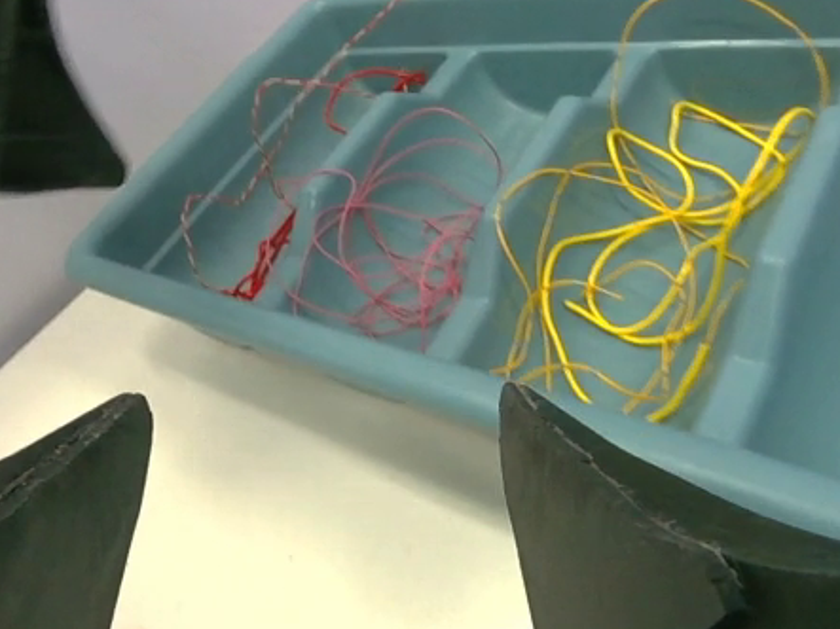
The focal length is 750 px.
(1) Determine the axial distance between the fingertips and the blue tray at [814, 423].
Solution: 6.2cm from the fingertips.
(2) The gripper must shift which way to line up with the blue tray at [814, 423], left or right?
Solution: Hmm, right.
